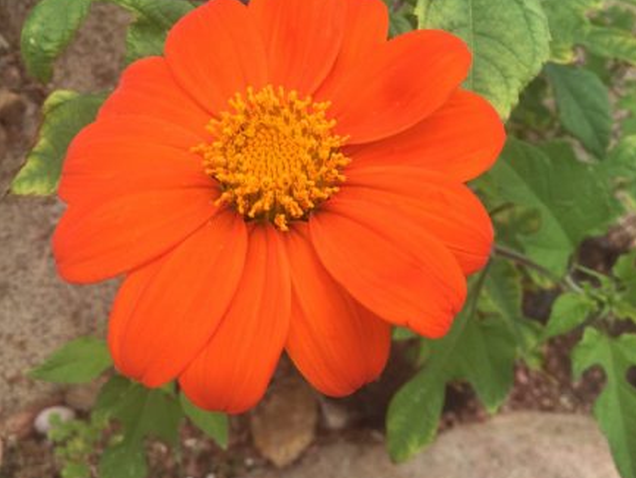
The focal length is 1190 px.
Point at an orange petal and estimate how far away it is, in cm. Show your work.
Pixel: (246, 333)
Edge pixels: (216, 409), (281, 237)
Apparent size = sqrt((281 - 216)^2 + (409 - 237)^2) = 184 px
Actual size: about 3.0 cm
Distance from the camera = focal length * actual size / apparent size = 1190 * 3.0 / 184 = 19.4 cm
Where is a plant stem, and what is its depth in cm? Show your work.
Pixel: (535, 266)
Edge pixels: (494, 246), (582, 290)
Apparent size = sqrt((582 - 494)^2 + (290 - 246)^2) = 98 px
Actual size: about 2.2 cm
Distance from the camera = focal length * actual size / apparent size = 1190 * 2.2 / 98 = 26.7 cm
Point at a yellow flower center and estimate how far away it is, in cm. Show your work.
Pixel: (273, 155)
Edge pixels: (207, 127), (340, 183)
Apparent size = sqrt((340 - 207)^2 + (183 - 127)^2) = 144 px
Actual size: about 2.5 cm
Distance from the camera = focal length * actual size / apparent size = 1190 * 2.5 / 144 = 20.7 cm
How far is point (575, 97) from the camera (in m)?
0.286
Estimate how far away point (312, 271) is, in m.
0.198
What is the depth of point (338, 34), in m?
0.206
